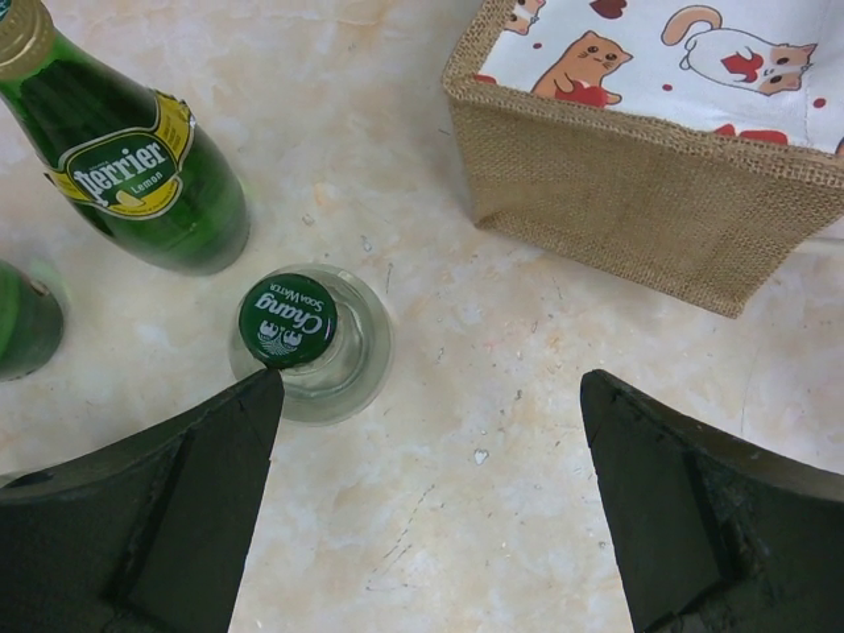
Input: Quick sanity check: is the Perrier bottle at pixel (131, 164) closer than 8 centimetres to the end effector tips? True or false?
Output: false
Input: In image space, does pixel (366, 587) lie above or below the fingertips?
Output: below
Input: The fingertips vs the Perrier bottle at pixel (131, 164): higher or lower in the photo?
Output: lower
